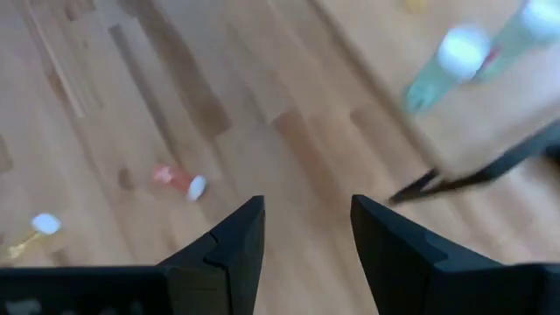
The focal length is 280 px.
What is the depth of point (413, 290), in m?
0.065
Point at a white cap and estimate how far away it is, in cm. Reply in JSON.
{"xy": [464, 51], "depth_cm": 16.0}
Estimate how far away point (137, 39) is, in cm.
40.5
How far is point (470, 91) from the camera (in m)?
0.226
